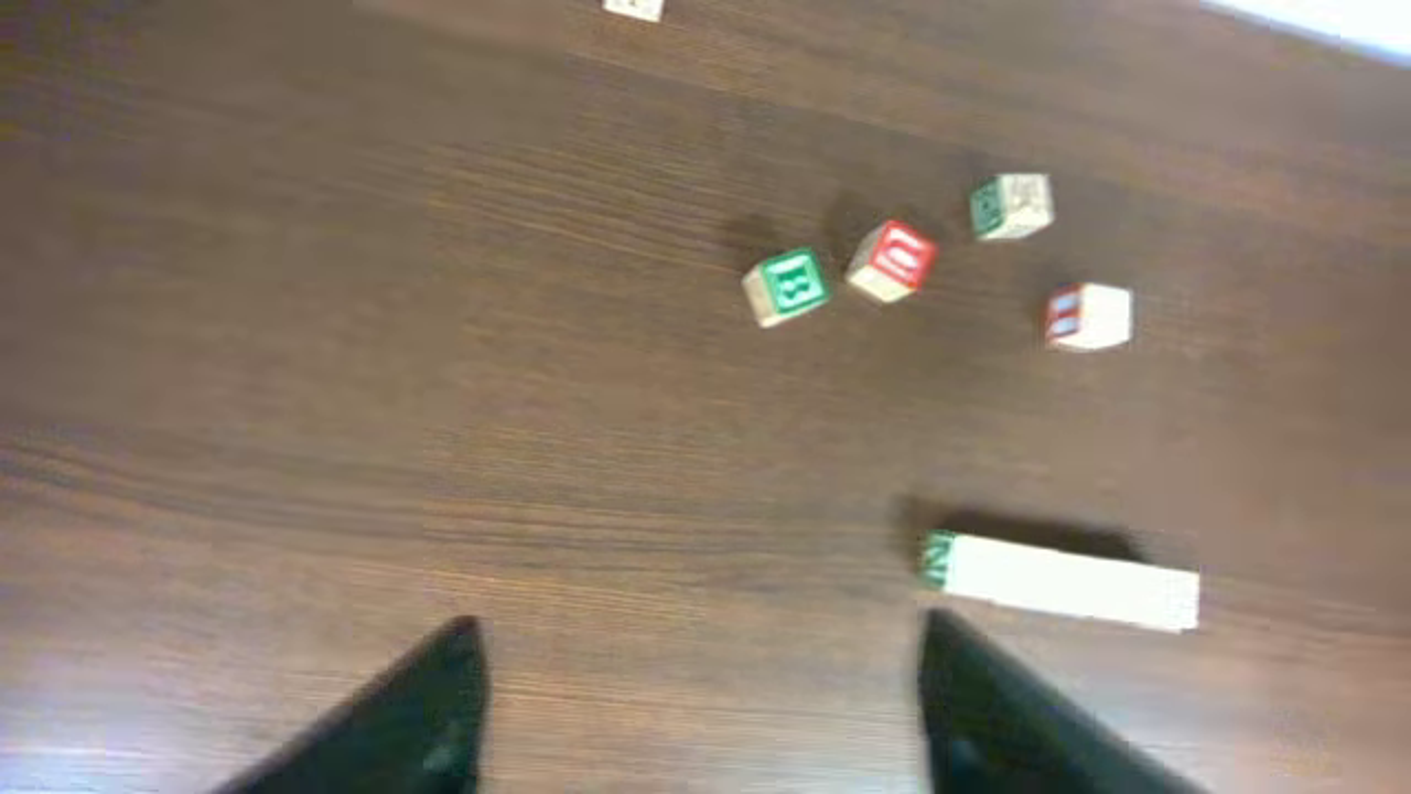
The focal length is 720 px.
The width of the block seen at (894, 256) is 3.7 centimetres.
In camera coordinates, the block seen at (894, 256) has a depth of 38.5 centimetres.
